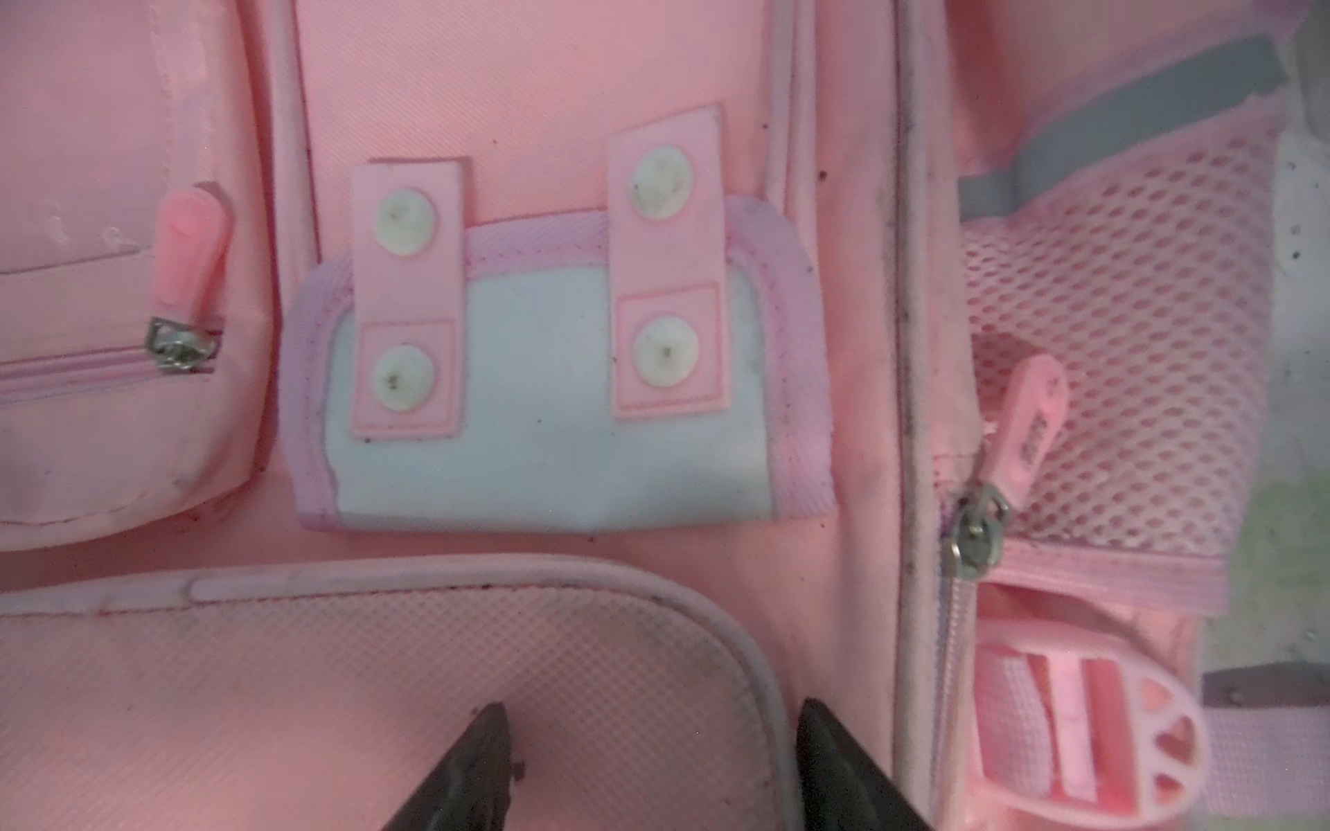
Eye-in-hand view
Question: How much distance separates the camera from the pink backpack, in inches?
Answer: Approximately 4.1 in

